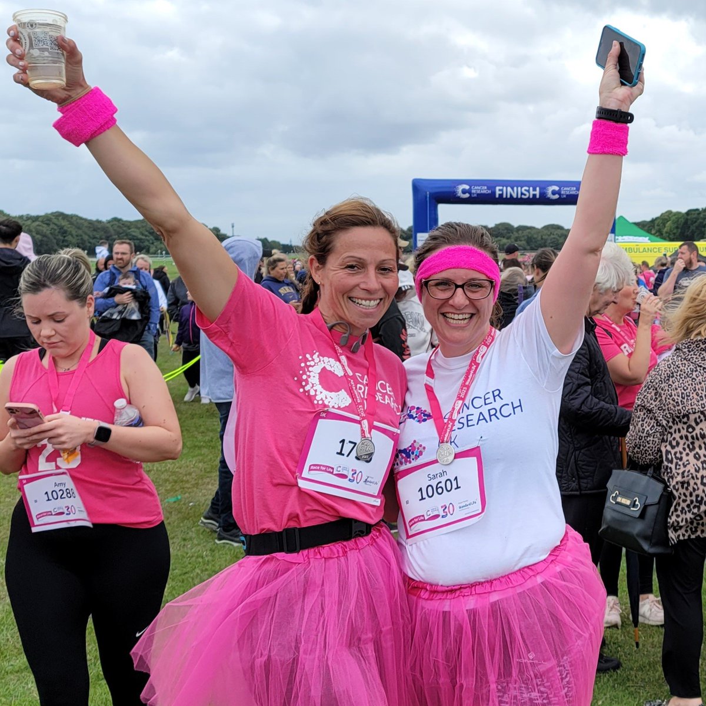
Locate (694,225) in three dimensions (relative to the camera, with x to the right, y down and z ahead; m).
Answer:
(25.46, -9.47, 53.38)

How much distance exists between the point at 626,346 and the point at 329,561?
2.63 m

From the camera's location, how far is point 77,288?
8.63 feet

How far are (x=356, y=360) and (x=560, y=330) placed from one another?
0.56m

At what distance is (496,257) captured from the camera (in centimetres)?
219

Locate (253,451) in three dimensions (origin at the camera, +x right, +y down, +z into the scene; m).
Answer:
(-0.26, 0.25, 1.85)

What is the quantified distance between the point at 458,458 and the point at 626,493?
1568mm

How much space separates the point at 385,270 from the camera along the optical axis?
2049mm

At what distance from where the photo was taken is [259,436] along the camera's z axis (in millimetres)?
1841

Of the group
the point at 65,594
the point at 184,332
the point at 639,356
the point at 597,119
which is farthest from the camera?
the point at 184,332

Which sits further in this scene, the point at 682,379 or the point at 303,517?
the point at 682,379

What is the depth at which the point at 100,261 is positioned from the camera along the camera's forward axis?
14.0 m

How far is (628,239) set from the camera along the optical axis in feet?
100.0

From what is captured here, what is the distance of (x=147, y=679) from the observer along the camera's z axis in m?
2.58

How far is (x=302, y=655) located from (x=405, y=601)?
13.2 inches

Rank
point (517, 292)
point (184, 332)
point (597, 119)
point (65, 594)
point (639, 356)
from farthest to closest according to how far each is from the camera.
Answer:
point (184, 332)
point (517, 292)
point (639, 356)
point (65, 594)
point (597, 119)

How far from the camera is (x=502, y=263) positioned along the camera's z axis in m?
10.1

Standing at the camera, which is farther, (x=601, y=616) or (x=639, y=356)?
(x=639, y=356)

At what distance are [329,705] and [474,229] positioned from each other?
1359mm

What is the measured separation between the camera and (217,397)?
202 inches

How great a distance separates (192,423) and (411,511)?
23.8 ft

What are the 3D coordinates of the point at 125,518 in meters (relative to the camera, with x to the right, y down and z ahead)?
(-0.79, 0.58, 2.50)

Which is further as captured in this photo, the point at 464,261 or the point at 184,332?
the point at 184,332
